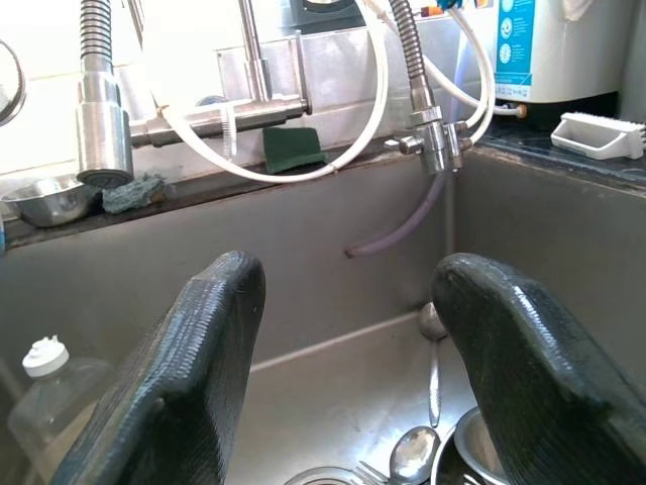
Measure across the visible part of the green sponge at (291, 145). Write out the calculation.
Actual span ≈ 6.2 cm
Edges: (264, 152), (318, 139)
Span in the image = √((318 − 264)² + (152 − 139)²) = 56 px
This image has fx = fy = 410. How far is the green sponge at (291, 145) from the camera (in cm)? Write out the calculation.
Distance from the camera = focal length × actual span / span in the image = 410 × 6.2 / 56 = 45.4 cm
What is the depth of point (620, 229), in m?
0.287
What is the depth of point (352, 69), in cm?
45.5
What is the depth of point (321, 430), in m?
0.404
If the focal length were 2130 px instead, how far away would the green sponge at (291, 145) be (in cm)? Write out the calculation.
Distance from the camera = focal length × actual span / span in the image = 2130 × 6.2 / 56 = 235.8 cm
